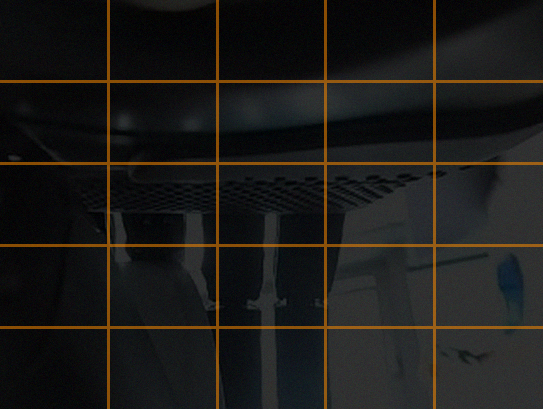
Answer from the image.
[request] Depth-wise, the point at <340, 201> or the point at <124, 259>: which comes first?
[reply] point at <340, 201>
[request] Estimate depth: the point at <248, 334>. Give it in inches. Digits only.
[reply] 6.1
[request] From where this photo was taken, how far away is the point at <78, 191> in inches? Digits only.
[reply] 2.9
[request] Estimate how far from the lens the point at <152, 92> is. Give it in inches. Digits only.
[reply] 2.3
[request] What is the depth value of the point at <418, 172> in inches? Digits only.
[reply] 3.1
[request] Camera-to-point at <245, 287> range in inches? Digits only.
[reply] 6.0
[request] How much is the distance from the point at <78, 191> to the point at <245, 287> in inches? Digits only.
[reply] 3.4
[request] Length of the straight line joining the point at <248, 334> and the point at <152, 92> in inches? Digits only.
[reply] 4.4
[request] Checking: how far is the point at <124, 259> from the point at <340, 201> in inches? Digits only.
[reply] 2.7
